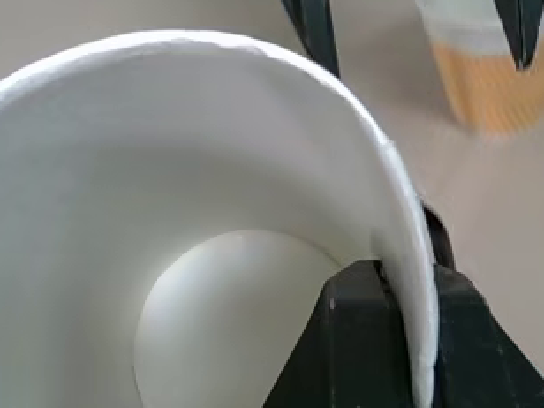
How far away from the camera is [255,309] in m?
0.13

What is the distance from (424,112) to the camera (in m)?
0.38

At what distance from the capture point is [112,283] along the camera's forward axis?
0.13m

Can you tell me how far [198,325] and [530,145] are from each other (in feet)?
0.85

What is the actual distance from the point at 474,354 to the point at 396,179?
0.74 inches

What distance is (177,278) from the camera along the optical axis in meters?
0.14

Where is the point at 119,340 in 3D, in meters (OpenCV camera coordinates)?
(-0.029, 0.026, 0.134)

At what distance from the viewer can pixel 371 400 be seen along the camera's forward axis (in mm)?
61

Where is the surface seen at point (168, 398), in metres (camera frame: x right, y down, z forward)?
(-0.020, 0.037, 0.134)

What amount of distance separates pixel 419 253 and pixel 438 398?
1.4cm

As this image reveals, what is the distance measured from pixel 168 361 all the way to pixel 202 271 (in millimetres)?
19

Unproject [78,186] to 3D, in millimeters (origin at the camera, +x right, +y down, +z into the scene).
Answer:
(-28, -2, 101)

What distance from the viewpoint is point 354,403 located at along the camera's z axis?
0.201ft

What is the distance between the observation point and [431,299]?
67 mm

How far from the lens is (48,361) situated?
116mm

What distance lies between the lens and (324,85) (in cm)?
6.8
